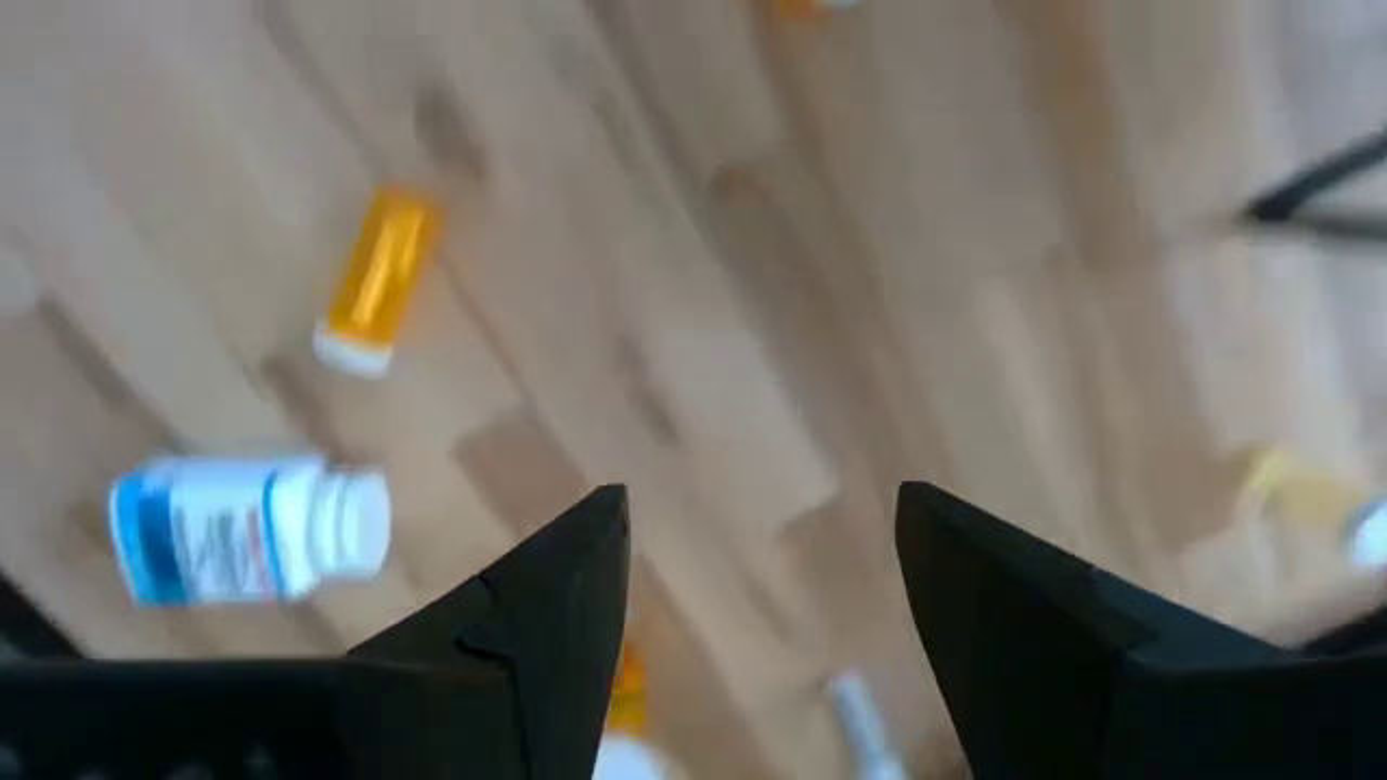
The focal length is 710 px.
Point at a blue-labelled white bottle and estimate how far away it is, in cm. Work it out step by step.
Location: (232, 529)
Endpoints: (249, 460), (249, 601)
Size in the image = 601 − 460 = 141 px
Physical size ≈ 5.1 cm
Distance from the camera = focal length × physical size ÷ size in the image = 710 × 5.1 ÷ 141 = 25.7 cm
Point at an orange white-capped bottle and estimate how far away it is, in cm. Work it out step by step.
Location: (358, 328)
Endpoints: (342, 371), (413, 189)
Size in the image = √((413 − 342)² + (371 − 189)²) = 195 px
Physical size ≈ 7.5 cm
Distance from the camera = focal length × physical size ÷ size in the image = 710 × 7.5 ÷ 195 = 27.3 cm
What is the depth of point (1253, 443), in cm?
32.3
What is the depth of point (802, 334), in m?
0.28
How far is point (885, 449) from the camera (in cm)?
30.4
